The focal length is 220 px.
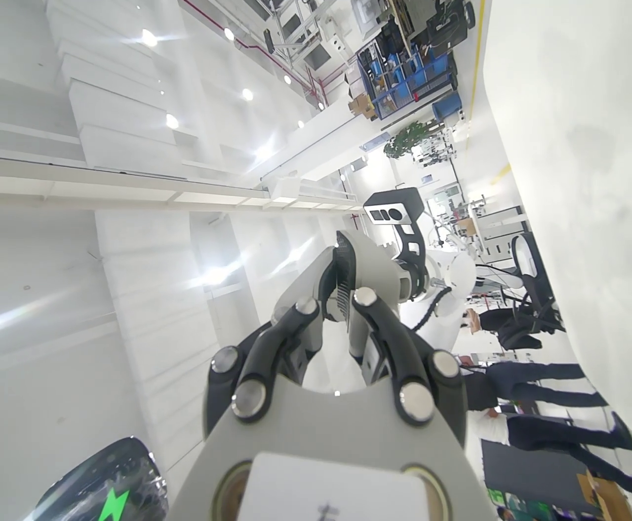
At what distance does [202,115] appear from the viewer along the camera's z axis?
4.248 m

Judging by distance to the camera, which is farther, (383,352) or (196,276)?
(196,276)

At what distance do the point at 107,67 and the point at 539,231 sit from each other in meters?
5.394

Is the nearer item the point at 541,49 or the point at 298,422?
the point at 298,422

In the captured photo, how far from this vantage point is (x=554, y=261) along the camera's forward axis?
0.347 meters

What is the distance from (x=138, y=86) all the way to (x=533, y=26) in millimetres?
5275

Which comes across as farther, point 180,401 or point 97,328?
point 180,401

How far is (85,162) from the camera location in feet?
10.156

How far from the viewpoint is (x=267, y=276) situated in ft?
17.699

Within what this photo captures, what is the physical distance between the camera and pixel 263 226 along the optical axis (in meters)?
5.501

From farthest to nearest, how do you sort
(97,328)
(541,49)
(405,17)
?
(97,328), (405,17), (541,49)

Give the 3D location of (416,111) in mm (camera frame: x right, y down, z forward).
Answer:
(1692, -2740, 4552)

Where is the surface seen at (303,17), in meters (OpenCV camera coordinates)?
(-0.480, -3.504, 3.402)

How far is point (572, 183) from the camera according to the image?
0.233 meters

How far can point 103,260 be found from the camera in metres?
3.539

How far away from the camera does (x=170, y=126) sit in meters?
3.906

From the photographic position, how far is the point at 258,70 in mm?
5472

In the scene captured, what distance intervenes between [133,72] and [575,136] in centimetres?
544.3

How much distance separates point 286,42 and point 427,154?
414.3cm

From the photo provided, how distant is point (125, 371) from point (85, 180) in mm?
3017

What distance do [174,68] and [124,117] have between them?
4.710 ft

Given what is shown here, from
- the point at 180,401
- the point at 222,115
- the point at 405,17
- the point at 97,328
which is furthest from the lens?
the point at 222,115

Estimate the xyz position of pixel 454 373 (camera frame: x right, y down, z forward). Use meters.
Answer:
(0.037, 0.040, 0.068)
